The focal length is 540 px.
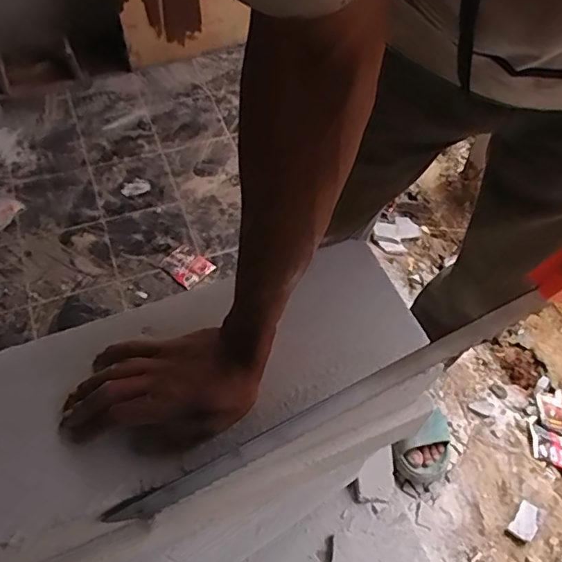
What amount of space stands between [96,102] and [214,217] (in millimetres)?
605

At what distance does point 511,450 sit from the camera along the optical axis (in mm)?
1150

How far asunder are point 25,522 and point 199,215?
1.03m

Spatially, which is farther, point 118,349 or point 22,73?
point 22,73

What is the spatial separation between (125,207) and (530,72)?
1128 mm

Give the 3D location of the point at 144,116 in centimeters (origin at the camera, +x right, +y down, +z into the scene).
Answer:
(-40.2, -48.4, 164.8)

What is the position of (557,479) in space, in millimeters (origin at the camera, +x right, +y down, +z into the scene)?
(600, 430, 1143)

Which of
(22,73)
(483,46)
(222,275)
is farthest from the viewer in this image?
(22,73)

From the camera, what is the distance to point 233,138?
1575mm

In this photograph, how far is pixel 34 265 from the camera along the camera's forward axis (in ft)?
4.28

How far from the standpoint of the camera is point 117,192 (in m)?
1.44

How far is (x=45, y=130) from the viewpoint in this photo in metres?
1.59

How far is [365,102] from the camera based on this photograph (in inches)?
14.19

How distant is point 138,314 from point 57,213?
97.7cm

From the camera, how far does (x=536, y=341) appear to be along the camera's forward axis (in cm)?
138.3

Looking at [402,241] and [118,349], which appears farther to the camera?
[402,241]

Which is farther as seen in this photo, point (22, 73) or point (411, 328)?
point (22, 73)

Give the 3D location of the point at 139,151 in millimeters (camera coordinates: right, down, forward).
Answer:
(-392, -359, 1547)

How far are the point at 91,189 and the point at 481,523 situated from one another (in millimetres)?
1203

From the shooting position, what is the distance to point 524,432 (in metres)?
1.20

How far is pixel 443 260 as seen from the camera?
4.917 feet

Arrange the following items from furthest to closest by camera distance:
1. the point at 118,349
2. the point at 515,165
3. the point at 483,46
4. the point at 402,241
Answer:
the point at 402,241
the point at 515,165
the point at 118,349
the point at 483,46

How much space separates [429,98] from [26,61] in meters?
1.54
